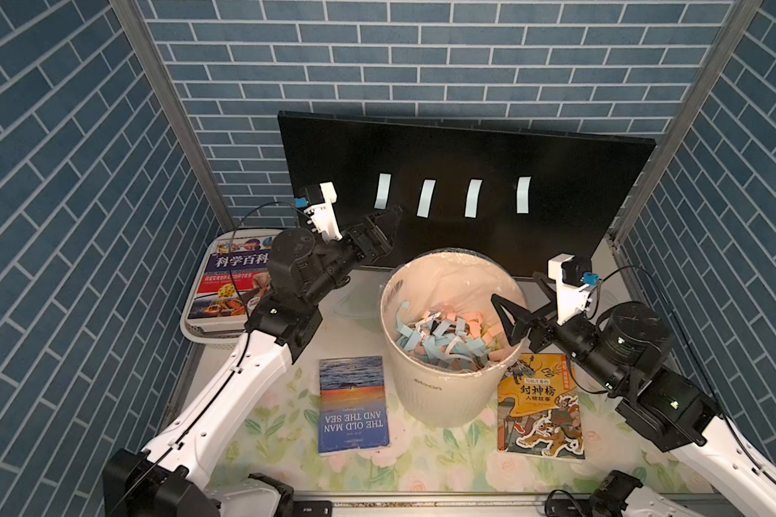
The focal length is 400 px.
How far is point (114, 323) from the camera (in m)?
0.762
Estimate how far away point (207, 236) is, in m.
1.117
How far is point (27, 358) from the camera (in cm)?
58.6
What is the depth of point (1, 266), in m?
0.550
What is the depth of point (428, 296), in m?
0.865
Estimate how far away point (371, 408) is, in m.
0.883
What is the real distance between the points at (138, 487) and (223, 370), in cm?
14.0
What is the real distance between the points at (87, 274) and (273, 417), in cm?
44.5
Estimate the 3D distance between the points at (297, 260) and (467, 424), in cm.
56.2
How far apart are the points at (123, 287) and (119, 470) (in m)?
0.510
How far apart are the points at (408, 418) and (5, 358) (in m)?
0.671
